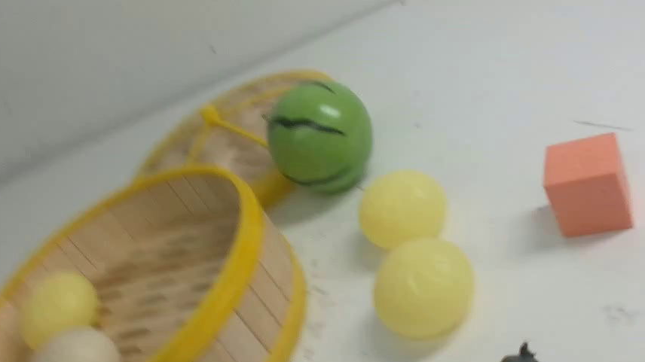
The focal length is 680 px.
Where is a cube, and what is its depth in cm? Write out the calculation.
Pixel: (587, 186)
Endpoints: (576, 140), (596, 232)
Size in the image = √((596 - 576)² + (232 - 140)²) = 94 px
Physical size ≈ 4.9 cm
Depth = focal length · physical size / size in the image = 680 · 4.9 / 94 = 35.4 cm
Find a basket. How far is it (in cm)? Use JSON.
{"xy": [178, 248], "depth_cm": 49.7}
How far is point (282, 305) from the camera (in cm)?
40.7
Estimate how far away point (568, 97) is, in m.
0.464
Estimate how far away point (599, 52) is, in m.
0.487
